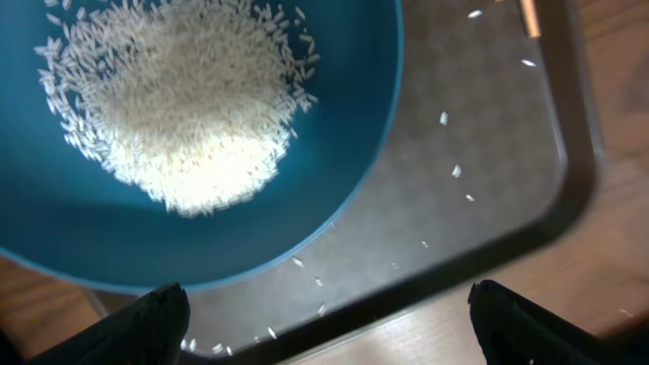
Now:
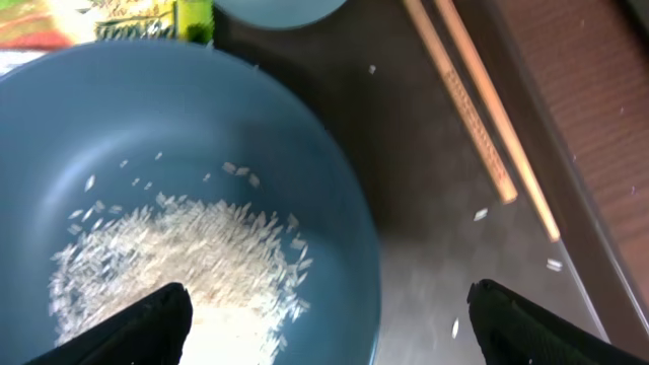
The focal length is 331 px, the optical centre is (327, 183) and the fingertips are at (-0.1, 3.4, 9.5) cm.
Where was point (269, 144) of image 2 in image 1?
out of view
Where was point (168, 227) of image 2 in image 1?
[166, 18]
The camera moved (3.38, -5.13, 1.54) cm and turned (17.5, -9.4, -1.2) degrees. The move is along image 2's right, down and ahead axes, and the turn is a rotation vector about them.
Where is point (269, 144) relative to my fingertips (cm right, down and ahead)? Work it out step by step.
Same point in image 1: out of view, so can't triangulate
Depth by eye ~ 16.7 cm
Right of the camera = (x - centre x) * depth / focal length = (269 - 327) * 16.7 / 331 = -2.9 cm
Down from the camera = (y - centre y) * depth / focal length = (144 - 183) * 16.7 / 331 = -2.0 cm
From the fingertips = (right, down, depth) - fingertips = (-2.9, -2.0, 16.7) - (-0.1, 3.4, 9.5) = (-2.8, -5.4, 7.2) cm
Between the fingers? no
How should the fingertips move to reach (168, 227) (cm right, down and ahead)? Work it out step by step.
Same point in image 1: (166, 18)
Lens distortion: small
Corrected for the turn = (166, 18) rotated by (-17.5, 9.4, 1.2) degrees = (242, 134)
Shift in y = 134 - 227 = -93 px
Pixels from centre = 134 - 183 = -49 px
Depth = (focal length * move down - pixels from centre * move ahead) / shift = (331 * (-5.13) - (-49) * 1.54) / (-93) = (-1698.03 - (-75.46)) / (-93) = -1622.57 / (-93) = 17.4 cm
Right of the camera = (x - centre x) * depth / focal length = (168 - 327) * 17.4 / 331 = -8.4 cm
Down from the camera = (y - centre y) * depth / focal length = (227 - 183) * 17.4 / 331 = 2.3 cm
From the fingertips = (right, down, depth) - fingertips = (-8.4, 2.3, 17.4) - (-0.1, 3.4, 9.5) = (-8.3, -1.1, 7.9) cm
Between the fingers? no
